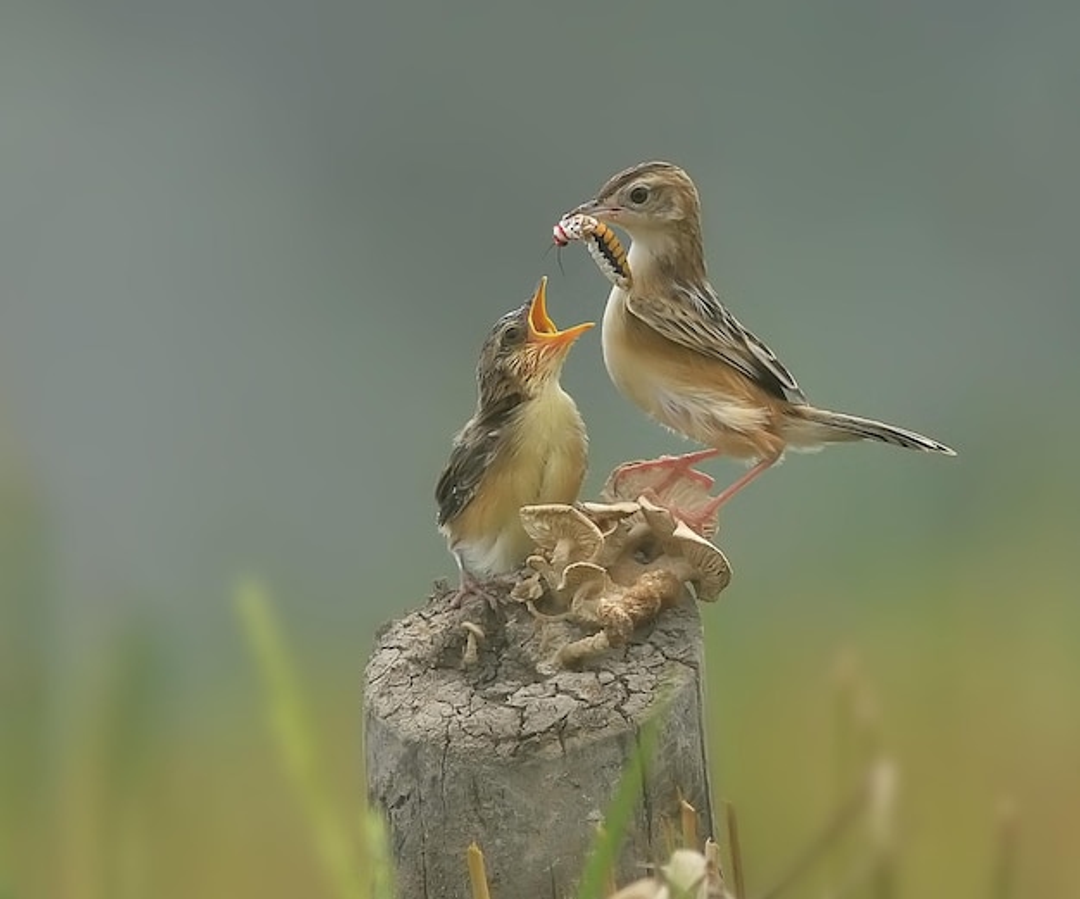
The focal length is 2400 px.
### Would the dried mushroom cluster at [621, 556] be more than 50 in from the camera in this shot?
no

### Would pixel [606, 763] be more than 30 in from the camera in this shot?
no

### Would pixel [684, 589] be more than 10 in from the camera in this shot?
yes

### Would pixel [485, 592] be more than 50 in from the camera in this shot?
no

